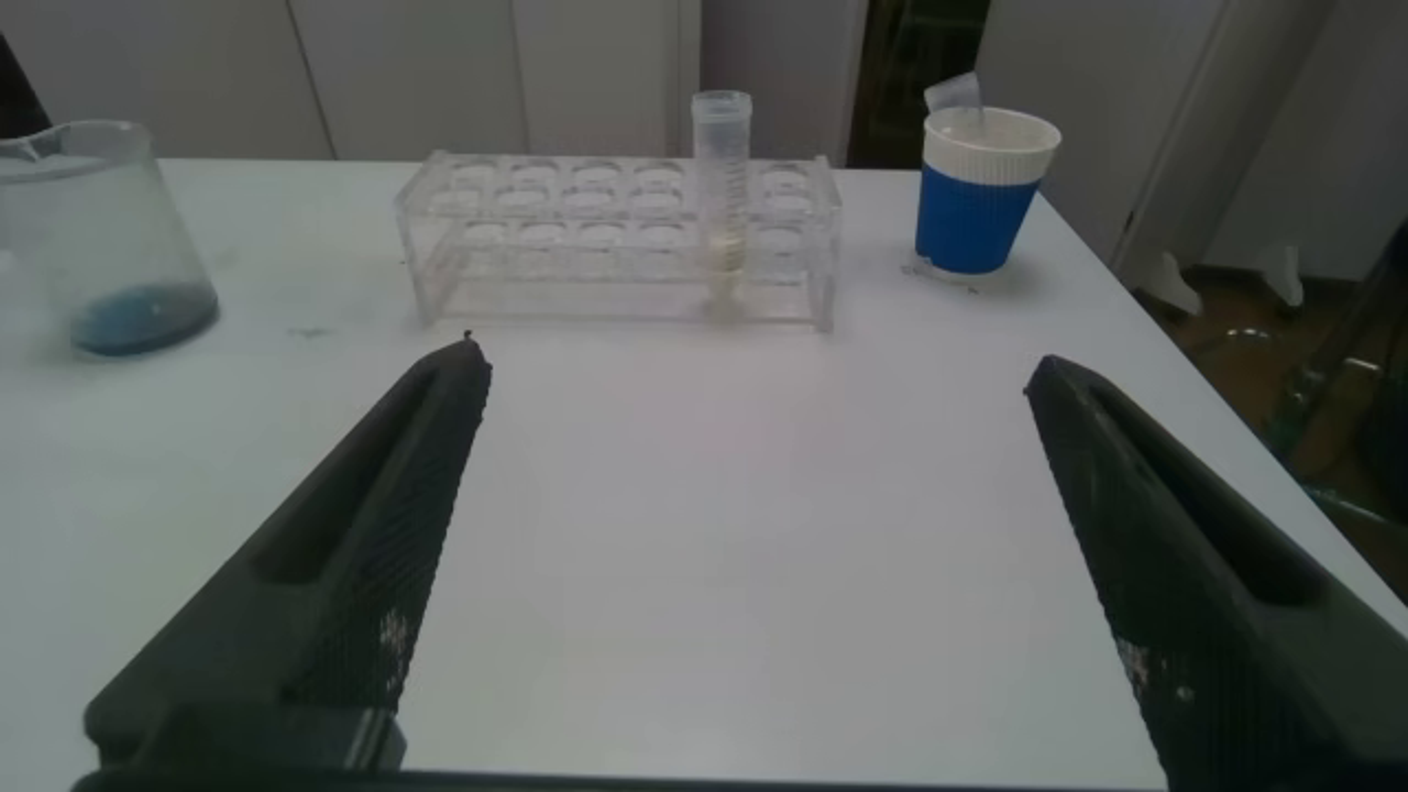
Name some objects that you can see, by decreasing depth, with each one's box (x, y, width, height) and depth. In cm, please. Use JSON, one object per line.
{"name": "blue paper cup", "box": [915, 108, 145, 171], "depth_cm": 40.6}
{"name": "clear plastic tube rack", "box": [396, 152, 444, 178], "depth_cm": 40.4}
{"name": "clear plastic test tube", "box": [691, 90, 61, 218], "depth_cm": 35.8}
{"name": "clear beaker", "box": [0, 121, 218, 235], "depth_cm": 33.8}

